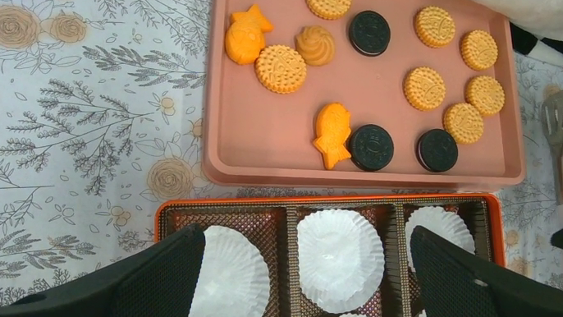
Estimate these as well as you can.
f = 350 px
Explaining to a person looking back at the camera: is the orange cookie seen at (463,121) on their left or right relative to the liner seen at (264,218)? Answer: Left.
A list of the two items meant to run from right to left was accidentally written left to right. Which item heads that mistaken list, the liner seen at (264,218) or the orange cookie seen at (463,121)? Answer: The liner.
